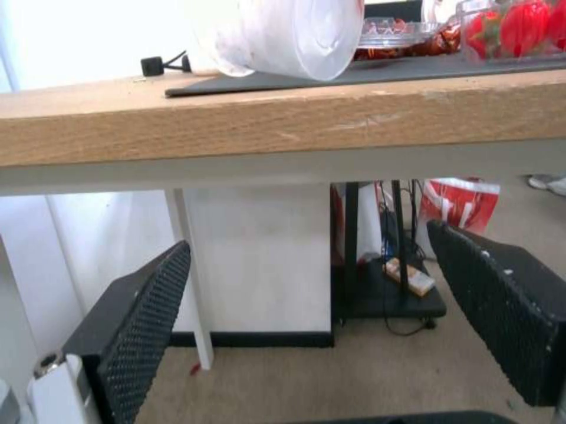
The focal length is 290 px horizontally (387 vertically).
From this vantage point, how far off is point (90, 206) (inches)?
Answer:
Depth: 36 inches.
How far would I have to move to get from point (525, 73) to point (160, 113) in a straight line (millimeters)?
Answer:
About 200 millimeters apart.
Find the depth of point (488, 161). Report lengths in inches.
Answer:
The camera is 6 inches from point (488, 161).
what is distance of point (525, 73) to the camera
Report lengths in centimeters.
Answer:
That's 16 centimeters.
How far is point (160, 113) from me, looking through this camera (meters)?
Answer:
Looks like 0.15 meters.
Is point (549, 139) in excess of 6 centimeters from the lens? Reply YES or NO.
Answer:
YES.
